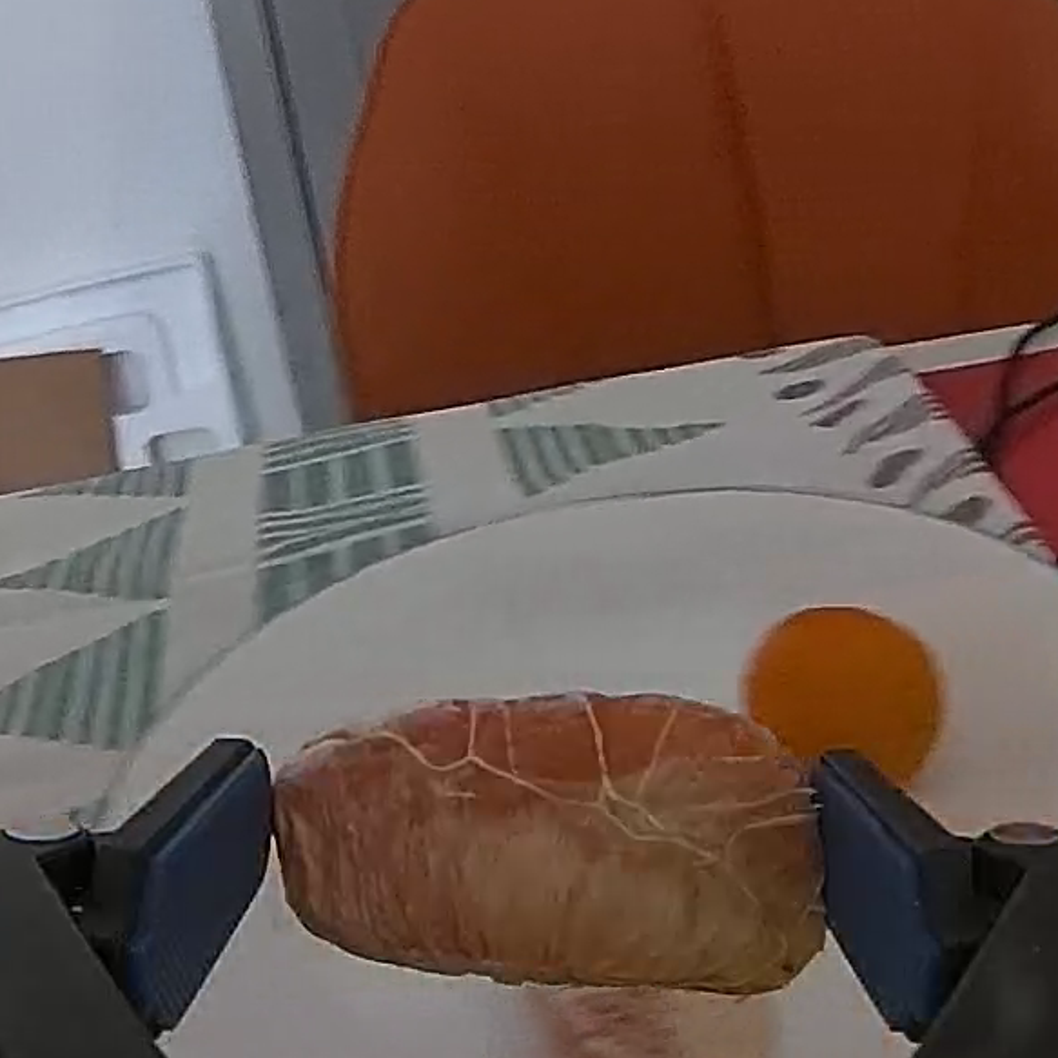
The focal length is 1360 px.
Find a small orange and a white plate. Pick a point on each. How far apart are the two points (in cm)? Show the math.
Small orange: pixel (842, 675), depth ≈ 25.2 cm
White plate: pixel (298, 1037), depth ≈ 21.9 cm
Gap across the image ≈ 11.6 cm
Depth gap = 25.2 - 21.9 = 3.3 cm
Total distance = √(gap across the image² + depth gap²) = √(11.6² + 3.3²) = 12.1 cm
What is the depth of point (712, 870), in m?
0.12
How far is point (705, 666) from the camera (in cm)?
30.8
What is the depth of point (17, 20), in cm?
154.0
